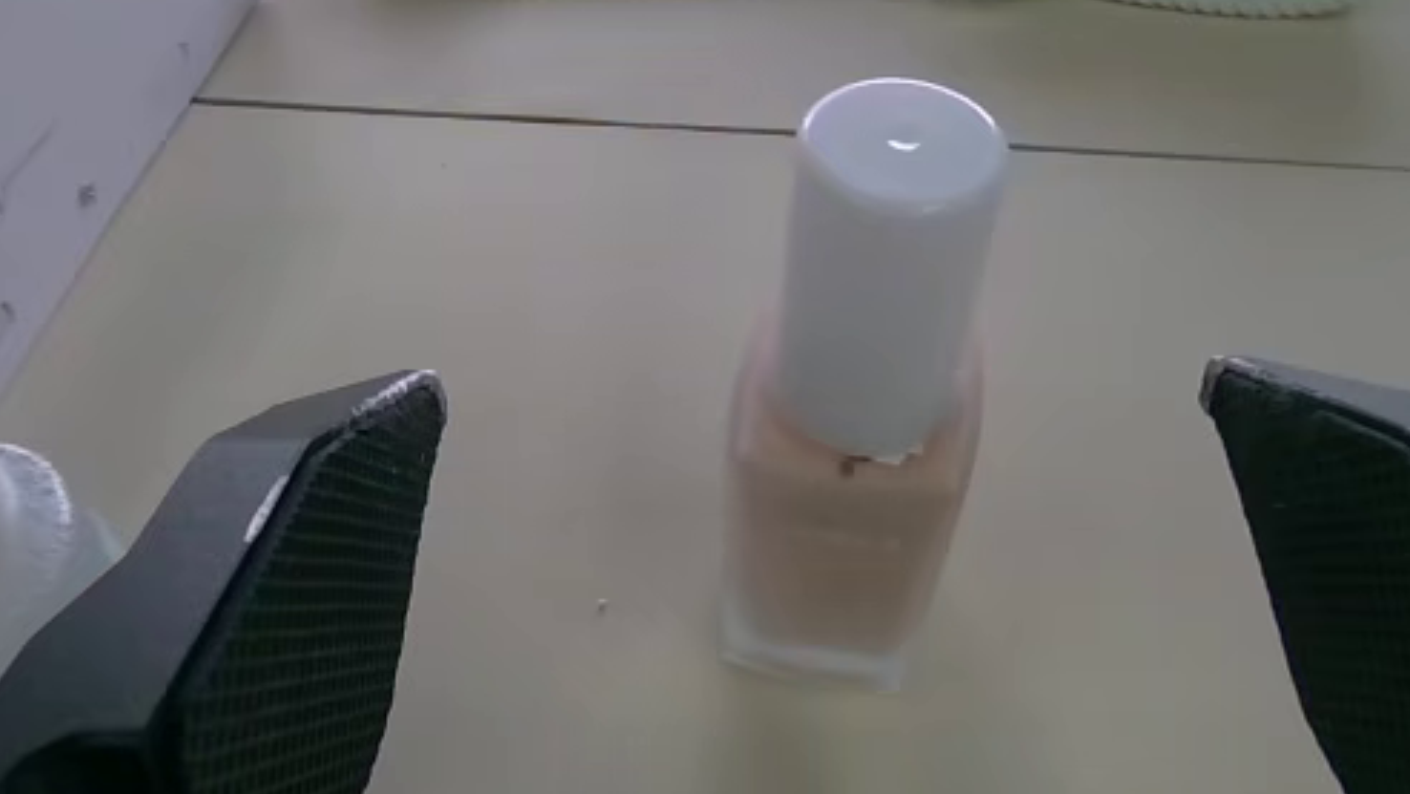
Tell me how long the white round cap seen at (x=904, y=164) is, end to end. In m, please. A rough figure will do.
0.05 m

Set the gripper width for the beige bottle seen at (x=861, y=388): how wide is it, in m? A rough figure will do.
0.03 m

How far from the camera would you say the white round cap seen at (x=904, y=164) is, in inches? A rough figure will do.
5 in

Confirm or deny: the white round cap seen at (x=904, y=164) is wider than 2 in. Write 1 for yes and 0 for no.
0

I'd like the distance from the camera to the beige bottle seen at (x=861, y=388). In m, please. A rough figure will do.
0.14 m

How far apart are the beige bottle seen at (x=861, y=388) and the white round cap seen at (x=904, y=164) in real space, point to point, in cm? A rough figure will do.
3 cm

